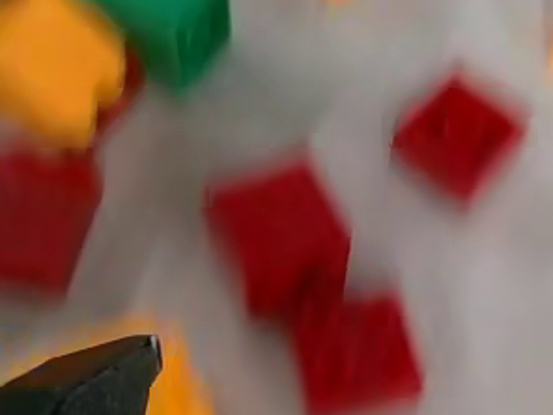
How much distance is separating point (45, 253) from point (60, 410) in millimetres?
121

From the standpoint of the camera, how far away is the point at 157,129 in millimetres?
229

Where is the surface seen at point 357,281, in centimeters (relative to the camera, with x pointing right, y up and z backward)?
(2.3, -2.0, -20.3)

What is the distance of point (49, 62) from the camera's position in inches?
7.94

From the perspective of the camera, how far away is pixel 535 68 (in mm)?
242

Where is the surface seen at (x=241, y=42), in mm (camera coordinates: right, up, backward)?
(-10, 52, -246)

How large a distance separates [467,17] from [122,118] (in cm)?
11.9

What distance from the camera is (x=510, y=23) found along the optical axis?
25.2 centimetres

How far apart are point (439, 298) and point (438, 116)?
0.050 meters

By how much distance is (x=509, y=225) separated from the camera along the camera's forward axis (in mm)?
213

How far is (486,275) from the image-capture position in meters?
0.205

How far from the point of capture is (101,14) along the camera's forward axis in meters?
0.218

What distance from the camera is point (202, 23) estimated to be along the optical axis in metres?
0.222

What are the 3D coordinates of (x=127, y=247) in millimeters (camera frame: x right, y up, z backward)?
(-40, -12, -210)

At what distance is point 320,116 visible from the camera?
23.0cm

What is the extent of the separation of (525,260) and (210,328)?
0.091 meters

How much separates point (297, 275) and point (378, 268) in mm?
34

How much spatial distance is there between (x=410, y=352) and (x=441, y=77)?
0.105 metres
